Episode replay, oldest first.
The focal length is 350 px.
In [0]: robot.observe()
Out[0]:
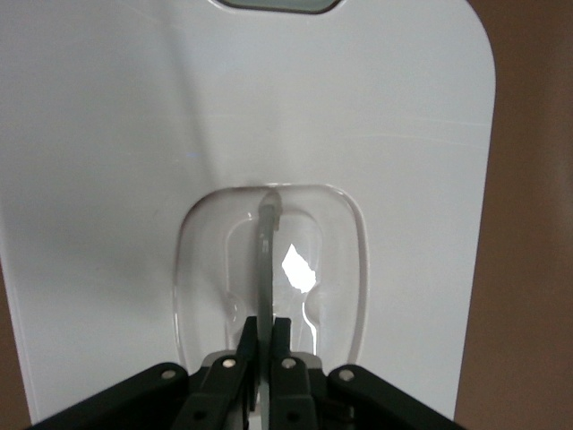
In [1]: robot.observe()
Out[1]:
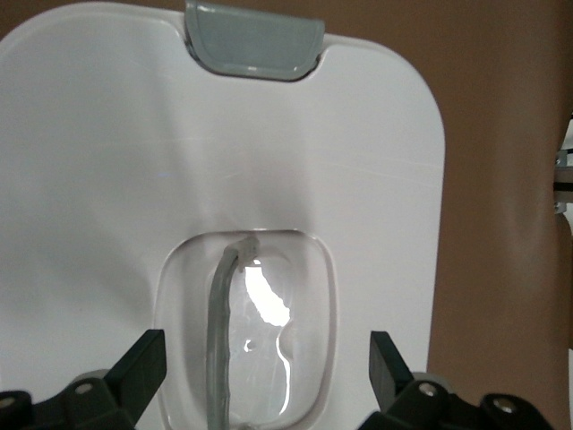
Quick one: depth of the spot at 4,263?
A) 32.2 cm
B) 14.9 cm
B
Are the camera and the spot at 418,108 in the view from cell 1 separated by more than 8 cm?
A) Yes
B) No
A
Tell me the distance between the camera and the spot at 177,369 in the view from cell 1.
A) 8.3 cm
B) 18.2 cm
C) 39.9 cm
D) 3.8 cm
B
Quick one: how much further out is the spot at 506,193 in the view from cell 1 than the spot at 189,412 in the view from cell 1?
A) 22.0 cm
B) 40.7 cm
A
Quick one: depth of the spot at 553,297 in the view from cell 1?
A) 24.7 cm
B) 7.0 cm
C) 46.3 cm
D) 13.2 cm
C
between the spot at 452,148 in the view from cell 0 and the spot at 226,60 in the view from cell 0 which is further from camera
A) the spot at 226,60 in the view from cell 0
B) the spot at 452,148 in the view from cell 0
B
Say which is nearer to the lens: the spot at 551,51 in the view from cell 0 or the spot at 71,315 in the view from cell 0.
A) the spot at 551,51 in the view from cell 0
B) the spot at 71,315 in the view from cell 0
B
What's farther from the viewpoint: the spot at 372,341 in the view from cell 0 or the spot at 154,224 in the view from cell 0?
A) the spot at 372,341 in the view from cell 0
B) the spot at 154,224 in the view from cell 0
A
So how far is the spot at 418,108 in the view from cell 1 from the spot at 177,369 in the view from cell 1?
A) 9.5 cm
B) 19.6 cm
B
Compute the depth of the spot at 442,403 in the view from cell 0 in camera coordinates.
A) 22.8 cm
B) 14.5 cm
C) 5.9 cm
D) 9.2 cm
A
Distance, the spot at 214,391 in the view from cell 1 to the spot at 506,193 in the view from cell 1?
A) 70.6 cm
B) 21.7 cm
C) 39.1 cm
C
